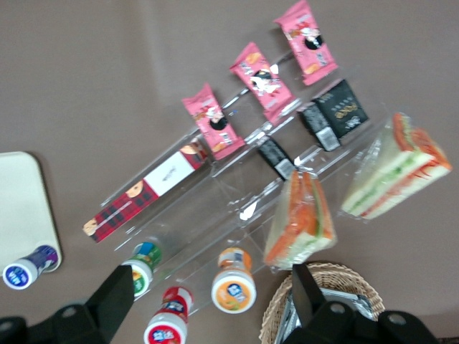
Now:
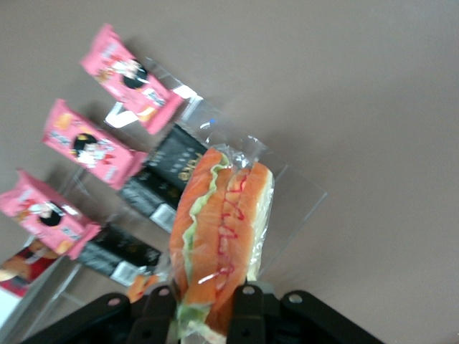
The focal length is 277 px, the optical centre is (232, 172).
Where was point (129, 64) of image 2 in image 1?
[312, 31]
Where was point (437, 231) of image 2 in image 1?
out of view
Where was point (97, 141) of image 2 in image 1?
[271, 78]
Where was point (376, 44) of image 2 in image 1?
out of view
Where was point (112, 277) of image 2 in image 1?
[276, 167]
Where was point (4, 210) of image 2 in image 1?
[189, 108]
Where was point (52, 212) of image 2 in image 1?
[220, 120]
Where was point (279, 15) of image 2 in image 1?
[413, 25]
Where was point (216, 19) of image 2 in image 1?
[367, 16]
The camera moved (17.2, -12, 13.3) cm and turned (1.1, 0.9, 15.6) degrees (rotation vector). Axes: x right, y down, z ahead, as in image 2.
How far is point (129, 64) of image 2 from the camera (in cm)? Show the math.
Same point in image 1: (312, 31)
Lens distortion: small
Corrected for the turn = (312, 31) rotated by (-1.1, -0.9, -15.6) degrees = (267, 23)
Disparity in x = 267 - 129 = 138 px
Pixels from centre = 267 - 232 = 35 px
Depth = (focal length * move right - pixels from centre * move ahead) / disparity = (277 * 17.2 - 35 * 13.3) / 138 = (4764.4 - 465.5) / 138 = 4298.9 / 138 = 31.2 cm
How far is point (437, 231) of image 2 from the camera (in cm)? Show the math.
Same point in image 1: out of view, so can't triangulate
Depth by eye: about 43.0 cm
